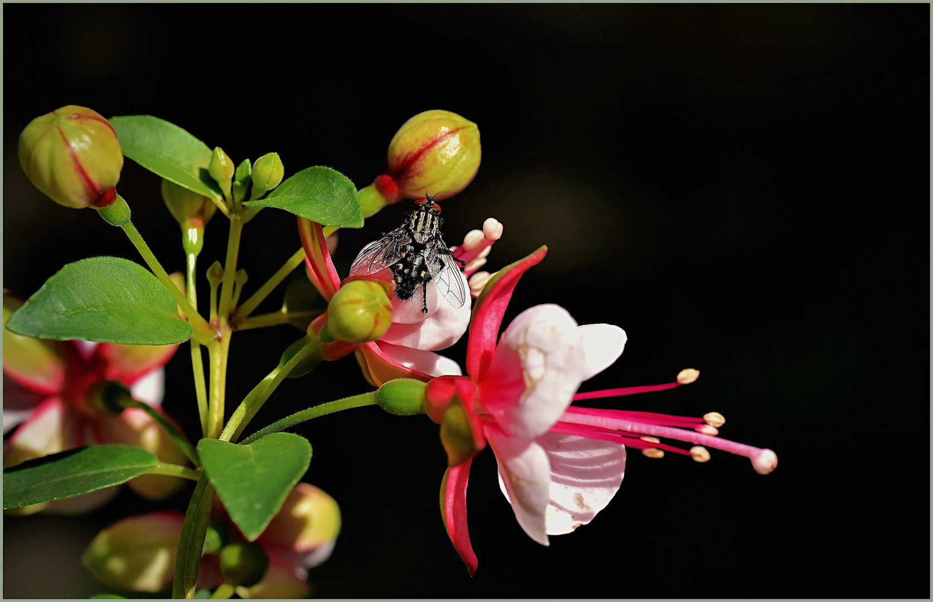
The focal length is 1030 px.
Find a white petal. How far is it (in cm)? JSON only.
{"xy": [533, 371], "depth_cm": 10.5}
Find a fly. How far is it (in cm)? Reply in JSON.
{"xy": [416, 257], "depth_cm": 12.4}
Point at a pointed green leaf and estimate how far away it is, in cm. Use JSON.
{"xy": [102, 306], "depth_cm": 10.4}
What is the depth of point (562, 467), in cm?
12.3
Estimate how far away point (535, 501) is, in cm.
10.4
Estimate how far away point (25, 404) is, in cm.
13.9
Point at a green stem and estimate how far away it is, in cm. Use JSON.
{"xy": [197, 346], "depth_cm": 12.4}
